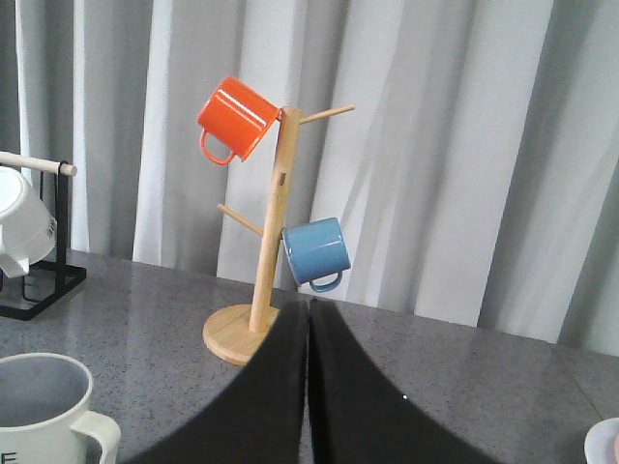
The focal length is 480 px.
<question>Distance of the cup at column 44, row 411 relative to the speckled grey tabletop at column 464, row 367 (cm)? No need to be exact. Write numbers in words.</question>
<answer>Forty-eight centimetres.</answer>
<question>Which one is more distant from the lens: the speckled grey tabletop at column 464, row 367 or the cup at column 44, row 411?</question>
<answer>The speckled grey tabletop.</answer>
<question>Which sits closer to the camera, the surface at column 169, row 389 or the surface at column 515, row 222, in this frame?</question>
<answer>The surface at column 169, row 389.</answer>
